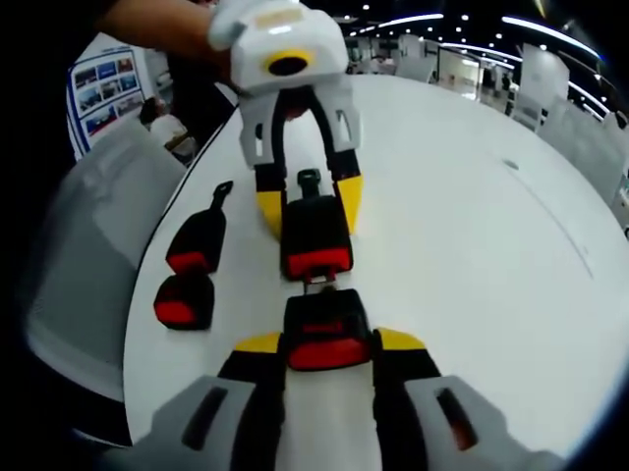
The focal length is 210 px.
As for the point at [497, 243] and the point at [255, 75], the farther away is the point at [497, 243].
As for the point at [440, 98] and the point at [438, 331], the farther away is the point at [440, 98].
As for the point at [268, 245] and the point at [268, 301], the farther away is the point at [268, 245].
